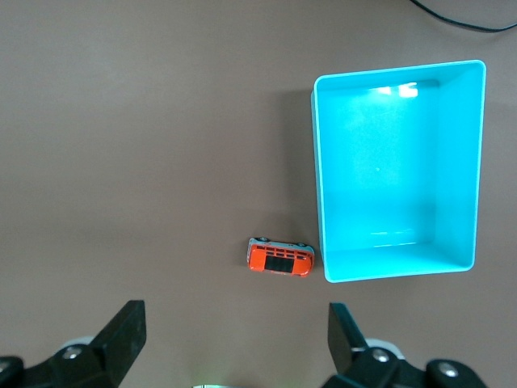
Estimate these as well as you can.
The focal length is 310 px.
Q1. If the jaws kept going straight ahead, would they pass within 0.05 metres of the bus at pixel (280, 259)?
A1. No

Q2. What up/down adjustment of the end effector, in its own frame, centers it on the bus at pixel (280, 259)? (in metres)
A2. 0.097 down

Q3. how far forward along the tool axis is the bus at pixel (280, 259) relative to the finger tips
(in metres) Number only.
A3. 0.377

